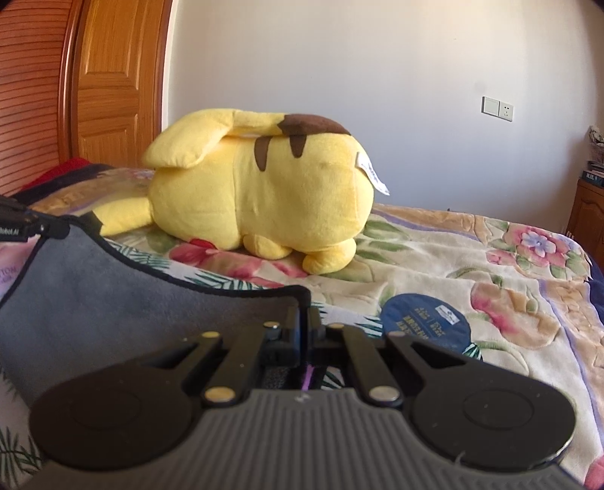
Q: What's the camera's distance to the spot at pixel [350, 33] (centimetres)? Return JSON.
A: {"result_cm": 104.4}
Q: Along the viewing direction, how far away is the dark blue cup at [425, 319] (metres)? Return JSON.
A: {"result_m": 0.178}
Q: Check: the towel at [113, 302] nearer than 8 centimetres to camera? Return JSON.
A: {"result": false}
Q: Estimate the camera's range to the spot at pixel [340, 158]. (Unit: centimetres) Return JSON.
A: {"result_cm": 35.3}
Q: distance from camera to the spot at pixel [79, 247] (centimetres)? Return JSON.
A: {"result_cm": 19.8}
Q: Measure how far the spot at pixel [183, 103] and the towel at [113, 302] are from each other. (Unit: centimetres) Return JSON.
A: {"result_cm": 170.8}
